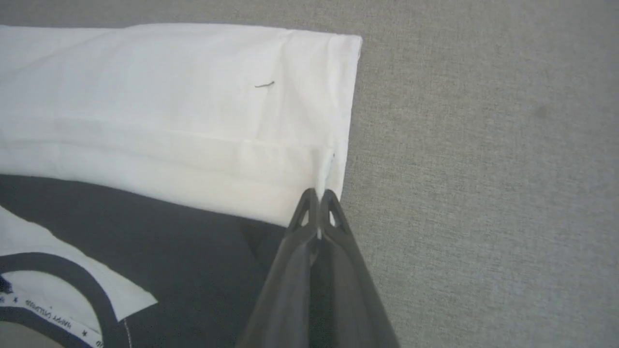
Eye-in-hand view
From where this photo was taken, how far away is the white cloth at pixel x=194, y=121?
around 14.7 cm
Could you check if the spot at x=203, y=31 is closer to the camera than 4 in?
no
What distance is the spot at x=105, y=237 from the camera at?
around 14.2 cm
